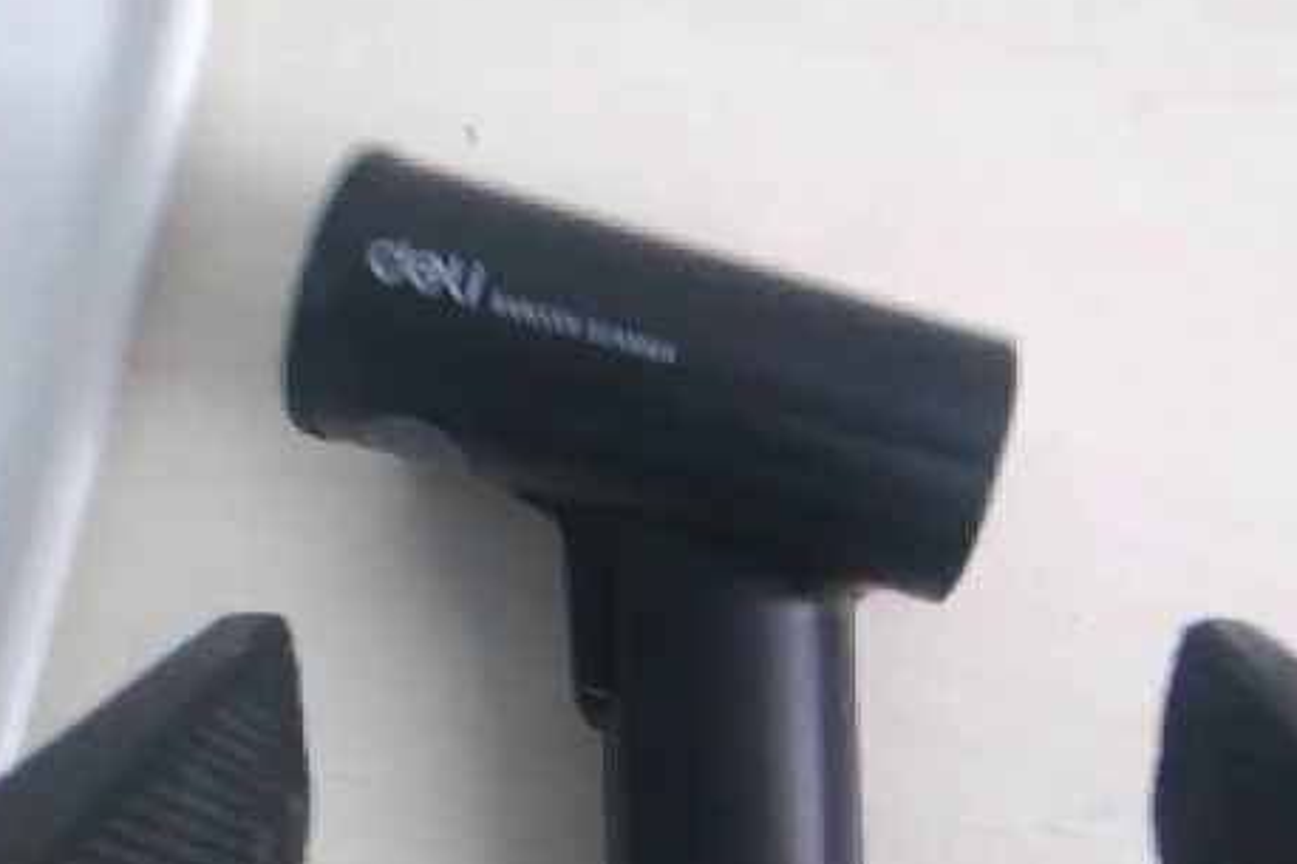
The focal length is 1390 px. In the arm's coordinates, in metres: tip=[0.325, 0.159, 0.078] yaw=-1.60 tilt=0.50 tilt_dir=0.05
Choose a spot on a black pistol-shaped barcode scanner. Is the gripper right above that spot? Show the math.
Black pistol-shaped barcode scanner: at (652, 417)
Spot straight below the gripper: (738, 634)
Gap right in the image ≈ -0.011 m
Gap up in the image ≈ 0.028 m
Image right, in the arm's axes = (cos(yaw), sin(yaw)) = (cos(-1.60), sin(-1.60)) = (-0.029, -1.000)
Image up, in the arm's axes = (-sin(yaw), cos(yaw)) = (1.000, -0.029)
Move = gap right × image right + gap up × image up = -0.011 × (-0.029, -1.000) + 0.028 × (1.000, -0.029) = (0.028, 0.010) m
New position = tip + move = (0.325, 0.159) + (0.028, 0.010) = (0.353, 0.169) m
Distance to move = √(0.028² + 0.010²) = 0.030 m
Lined up (within 0.02 m)? 0.030 ≥ 0.02, so no
